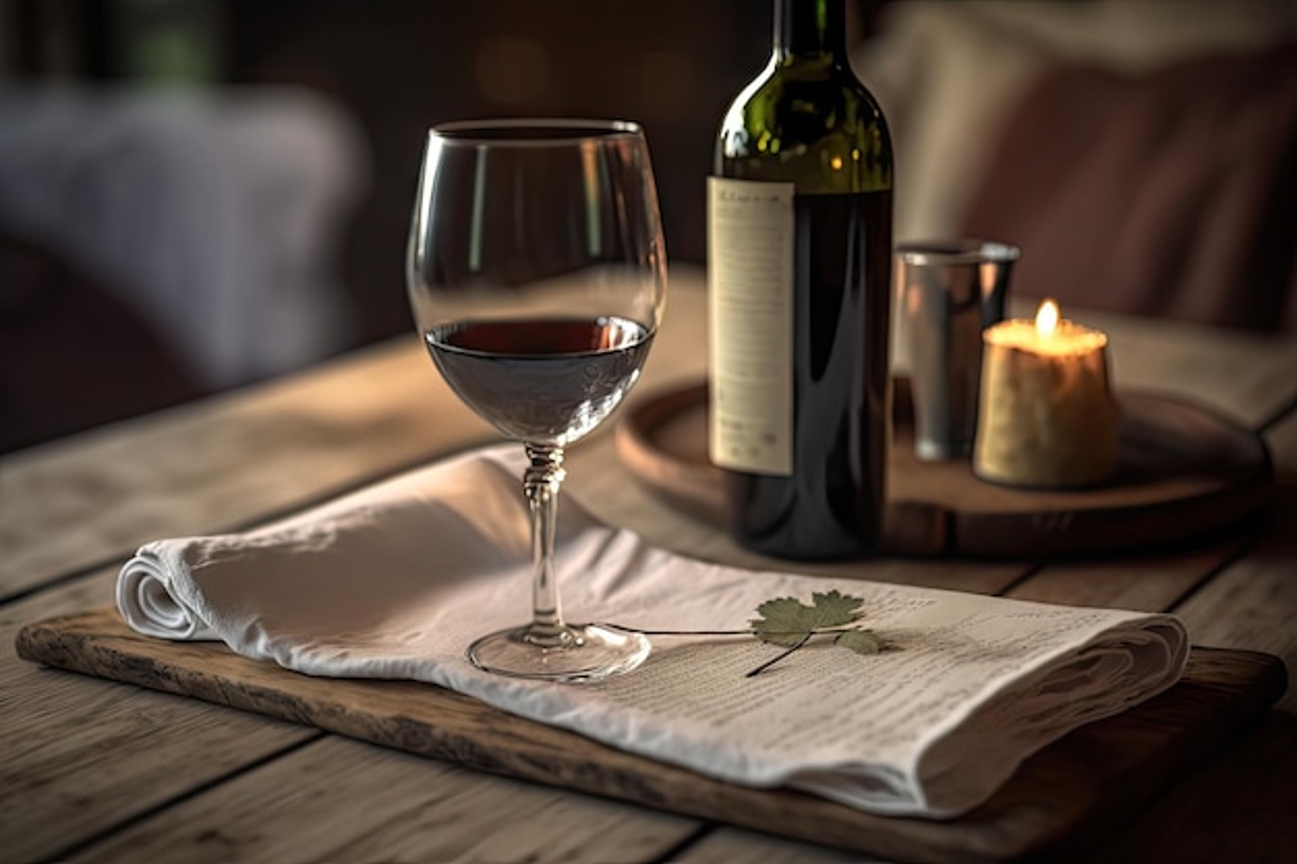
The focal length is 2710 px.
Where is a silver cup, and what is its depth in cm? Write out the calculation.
Pixel: (947, 334)
Endpoints: (937, 461), (956, 241)
Size in the image = √((956 − 937)² + (461 − 241)²) = 221 px
Real size ≈ 10.5 cm
Distance from the camera = focal length × real size / size in the image = 2710 × 10.5 / 221 = 128.8 cm
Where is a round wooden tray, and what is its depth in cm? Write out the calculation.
Pixel: (997, 519)
Endpoints: (624, 463), (1264, 494)
Size in the image = √((1264 − 624)² + (494 − 463)²) = 641 px
Real size ≈ 28.8 cm
Distance from the camera = focal length × real size / size in the image = 2710 × 28.8 / 641 = 121.8 cm
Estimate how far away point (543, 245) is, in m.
1.001
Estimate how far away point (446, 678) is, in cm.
98.7
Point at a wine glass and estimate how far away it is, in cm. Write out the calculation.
Pixel: (539, 324)
Endpoints: (531, 121), (564, 680)
Size in the image = √((564 − 531)² + (680 − 121)²) = 560 px
Real size ≈ 20.8 cm
Distance from the camera = focal length × real size / size in the image = 2710 × 20.8 / 560 = 100.7 cm
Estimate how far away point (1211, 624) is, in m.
1.093
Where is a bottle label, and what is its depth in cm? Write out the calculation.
Pixel: (751, 324)
Endpoints: (748, 181), (755, 473)
Size in the image = √((755 − 748)² + (473 − 181)²) = 292 px
Real size ≈ 12.2 cm
Distance from the camera = focal length × real size / size in the image = 2710 × 12.2 / 292 = 113.2 cm
